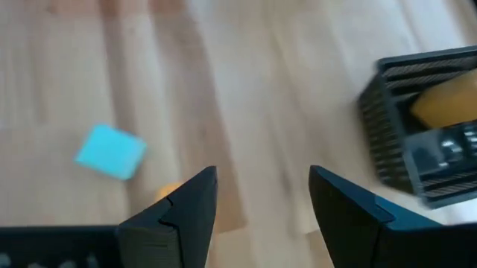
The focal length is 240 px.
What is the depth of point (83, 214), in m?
0.179
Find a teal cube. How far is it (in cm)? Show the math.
Location: (110, 151)
Edge pixels: (103, 173), (120, 129)
Apparent size = √((120 − 103)² + (173 − 129)²) = 47 px
True size ≈ 3.2 cm
Distance = focal length × true size ÷ apparent size = 240 × 3.2 ÷ 47 = 16.3 cm
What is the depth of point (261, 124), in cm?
21.5
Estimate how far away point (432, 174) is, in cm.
21.7
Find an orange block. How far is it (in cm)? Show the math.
Location: (443, 105)
Edge pixels: (441, 83), (457, 123)
Apparent size = √((457 − 441)² + (123 − 83)²) = 43 px
True size ≈ 3.8 cm
Distance = focal length × true size ÷ apparent size = 240 × 3.8 ÷ 43 = 21.2 cm
